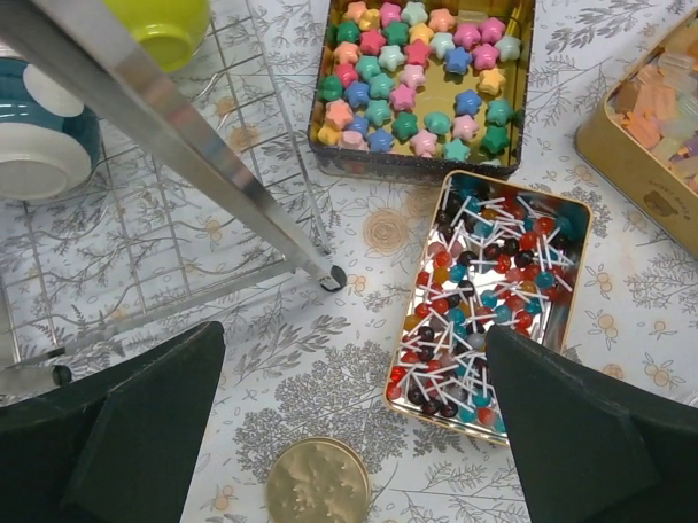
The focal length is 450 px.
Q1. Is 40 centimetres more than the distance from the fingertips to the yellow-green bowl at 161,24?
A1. yes

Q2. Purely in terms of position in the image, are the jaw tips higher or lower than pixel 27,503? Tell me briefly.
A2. The jaw tips are higher in the image.

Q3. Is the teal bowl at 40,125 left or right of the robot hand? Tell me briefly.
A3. The teal bowl at 40,125 lies to the gripper's left.

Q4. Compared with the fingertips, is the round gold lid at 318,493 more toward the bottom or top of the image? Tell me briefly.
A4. The round gold lid at 318,493 is closer to the bottom edge than the fingertips.

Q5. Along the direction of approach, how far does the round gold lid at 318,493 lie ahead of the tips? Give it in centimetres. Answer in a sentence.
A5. The forward offset of the round gold lid at 318,493 from the gripper's fingertips along the approach axis is 1.5 centimetres.

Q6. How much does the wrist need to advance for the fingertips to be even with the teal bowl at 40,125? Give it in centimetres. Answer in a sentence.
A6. Only counting the approach direction, the teal bowl at 40,125 is forward of the fingertip plane by 20.1 centimetres.

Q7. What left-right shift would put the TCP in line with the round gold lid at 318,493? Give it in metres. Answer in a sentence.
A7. The lateral offset of the round gold lid at 318,493 from the gripper fingertips is 0.030 metres left.

